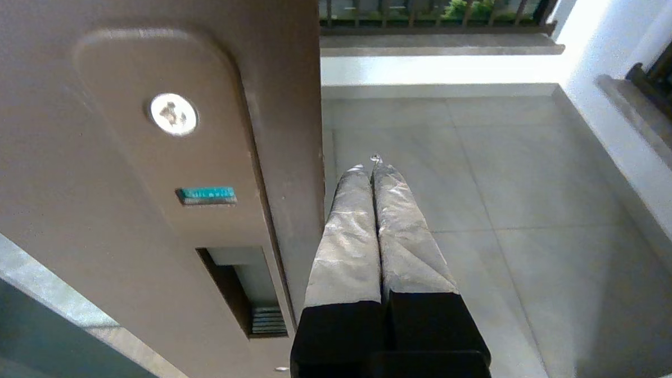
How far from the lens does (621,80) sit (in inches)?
55.44

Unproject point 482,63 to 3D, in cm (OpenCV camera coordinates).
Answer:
(67.4, -57.5, 168.4)

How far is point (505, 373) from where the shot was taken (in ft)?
3.516

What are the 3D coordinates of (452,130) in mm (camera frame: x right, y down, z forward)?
(521, -261, 1634)

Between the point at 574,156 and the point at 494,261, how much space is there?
0.657 meters

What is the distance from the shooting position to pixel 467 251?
1301mm

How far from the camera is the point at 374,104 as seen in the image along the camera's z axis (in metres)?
1.736

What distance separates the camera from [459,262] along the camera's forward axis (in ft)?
4.194

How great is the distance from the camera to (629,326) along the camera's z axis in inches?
44.97

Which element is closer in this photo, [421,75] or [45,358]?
[45,358]

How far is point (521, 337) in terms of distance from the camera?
3.706 ft

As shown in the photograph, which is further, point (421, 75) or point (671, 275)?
point (421, 75)

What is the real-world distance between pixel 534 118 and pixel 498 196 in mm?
501

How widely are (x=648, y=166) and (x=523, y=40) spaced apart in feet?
2.435

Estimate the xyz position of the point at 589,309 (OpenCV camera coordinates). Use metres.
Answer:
(0.828, 0.393, 1.175)

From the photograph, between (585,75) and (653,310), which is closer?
(653,310)

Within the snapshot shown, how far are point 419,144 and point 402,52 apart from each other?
1.406 ft

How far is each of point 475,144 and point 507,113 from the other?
0.891 feet

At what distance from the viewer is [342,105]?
68.17 inches

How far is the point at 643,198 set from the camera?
138.2 cm

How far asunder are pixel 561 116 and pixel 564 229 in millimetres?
614
